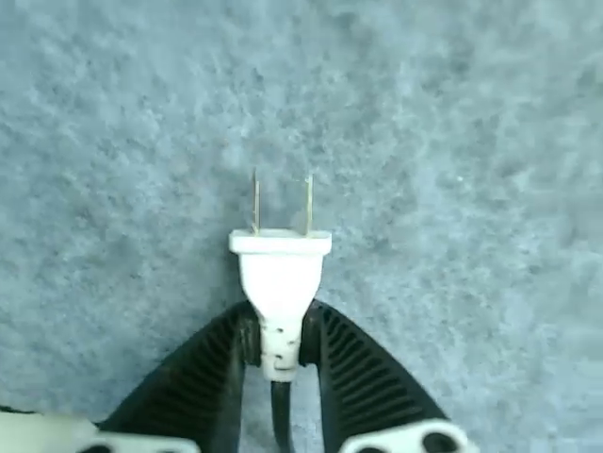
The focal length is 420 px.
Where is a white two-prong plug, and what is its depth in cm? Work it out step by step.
Location: (282, 274)
Edges: (243, 289), (322, 268)
Span in the image = sqrt((322 - 243)^2 + (289 - 268)^2) = 82 px
Actual span: about 2.0 cm
Distance from the camera = focal length * actual span / span in the image = 420 * 2.0 / 82 = 10.2 cm
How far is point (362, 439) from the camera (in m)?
0.075
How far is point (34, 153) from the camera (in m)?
0.108
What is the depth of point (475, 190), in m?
0.108
